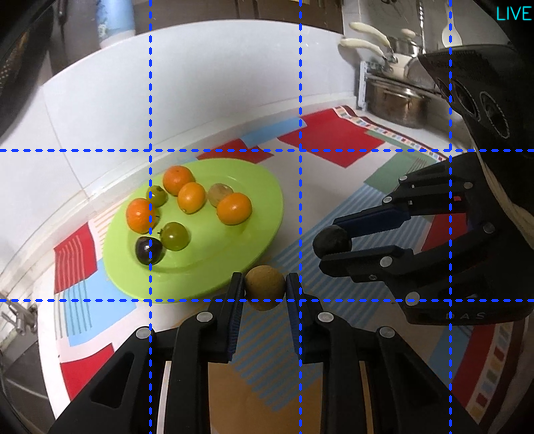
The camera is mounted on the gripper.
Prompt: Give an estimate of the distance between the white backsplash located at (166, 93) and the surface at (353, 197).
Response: 0.296 m

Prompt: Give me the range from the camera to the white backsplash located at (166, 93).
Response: Close to 0.229 m.

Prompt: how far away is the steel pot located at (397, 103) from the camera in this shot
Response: It's about 0.389 m away.

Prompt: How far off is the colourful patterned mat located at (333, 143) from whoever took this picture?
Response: Roughly 0.332 m from the viewpoint.

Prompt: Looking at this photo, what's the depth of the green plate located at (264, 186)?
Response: The depth is 0.229 m.

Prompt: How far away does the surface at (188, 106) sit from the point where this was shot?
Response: The depth is 0.265 m.

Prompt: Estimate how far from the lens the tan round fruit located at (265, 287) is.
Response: 0.112 m.

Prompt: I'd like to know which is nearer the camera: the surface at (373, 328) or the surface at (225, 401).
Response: The surface at (225, 401) is closest.

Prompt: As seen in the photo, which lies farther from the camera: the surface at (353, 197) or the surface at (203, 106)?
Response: The surface at (203, 106) sits farther back.

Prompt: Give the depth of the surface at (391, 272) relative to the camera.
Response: Roughly 0.085 m from the viewpoint.

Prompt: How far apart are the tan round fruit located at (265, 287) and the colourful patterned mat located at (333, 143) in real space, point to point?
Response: Looks like 0.311 m.

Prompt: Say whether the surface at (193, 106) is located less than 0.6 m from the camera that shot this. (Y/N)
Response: Y

